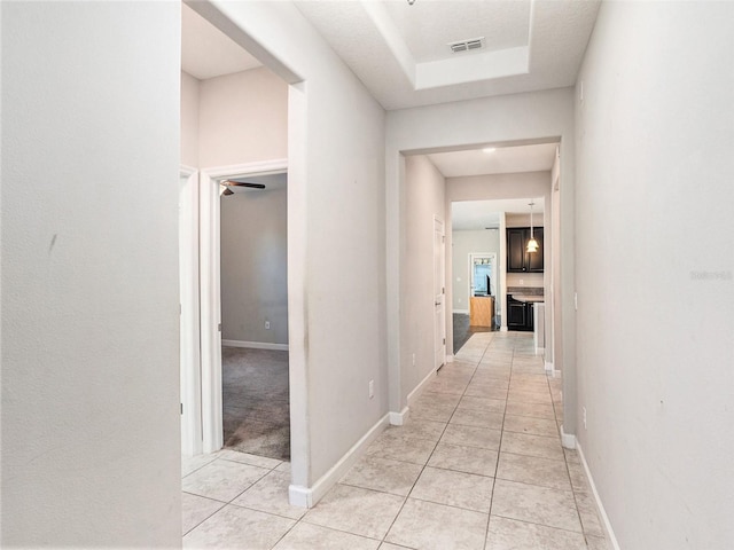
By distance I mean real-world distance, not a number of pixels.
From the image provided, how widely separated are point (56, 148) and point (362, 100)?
239cm

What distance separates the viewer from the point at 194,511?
2.26 m

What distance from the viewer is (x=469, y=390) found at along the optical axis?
15.0 ft

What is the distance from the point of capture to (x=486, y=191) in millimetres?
5930

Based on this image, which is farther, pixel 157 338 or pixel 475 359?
pixel 475 359

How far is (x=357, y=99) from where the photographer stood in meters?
2.97

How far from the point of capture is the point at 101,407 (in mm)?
1150

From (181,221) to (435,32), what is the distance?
2.16 meters

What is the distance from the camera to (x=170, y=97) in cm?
137

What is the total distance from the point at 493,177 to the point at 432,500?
4714 millimetres

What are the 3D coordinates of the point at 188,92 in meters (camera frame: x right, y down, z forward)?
(-1.30, -1.34, 3.01)

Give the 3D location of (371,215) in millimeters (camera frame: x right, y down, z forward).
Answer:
(31, -462, 3217)

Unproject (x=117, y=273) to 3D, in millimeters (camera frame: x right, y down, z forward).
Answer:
(-726, -5, 1197)

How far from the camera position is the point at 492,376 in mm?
5199

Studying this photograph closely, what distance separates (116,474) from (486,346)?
22.4ft

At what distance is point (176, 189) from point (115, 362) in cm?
60

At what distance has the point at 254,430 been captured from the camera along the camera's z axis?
3471 millimetres

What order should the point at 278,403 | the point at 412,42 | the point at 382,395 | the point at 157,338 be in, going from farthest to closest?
the point at 278,403, the point at 382,395, the point at 412,42, the point at 157,338

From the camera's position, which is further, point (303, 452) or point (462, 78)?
point (462, 78)

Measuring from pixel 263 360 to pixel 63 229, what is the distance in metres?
5.67

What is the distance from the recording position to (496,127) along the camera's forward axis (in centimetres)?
323

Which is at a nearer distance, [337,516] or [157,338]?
[157,338]

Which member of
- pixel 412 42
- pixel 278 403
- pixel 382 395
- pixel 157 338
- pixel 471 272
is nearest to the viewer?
pixel 157 338
